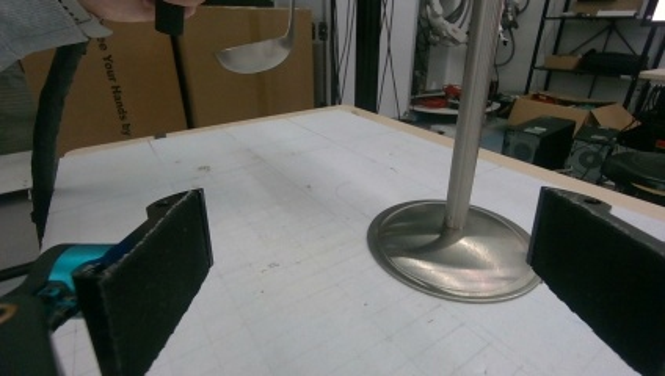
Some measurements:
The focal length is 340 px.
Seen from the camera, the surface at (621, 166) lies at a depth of 0.94 m.
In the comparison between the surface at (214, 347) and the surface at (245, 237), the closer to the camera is the surface at (214, 347).
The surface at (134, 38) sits 1.37 m from the camera.
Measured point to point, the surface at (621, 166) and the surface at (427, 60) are 2.39 m apart.
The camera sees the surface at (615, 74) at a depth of 2.46 m.
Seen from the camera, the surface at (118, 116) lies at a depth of 1.41 m.
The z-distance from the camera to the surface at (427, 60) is 3.07 m.
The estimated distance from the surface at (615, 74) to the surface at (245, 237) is 3.16 m.
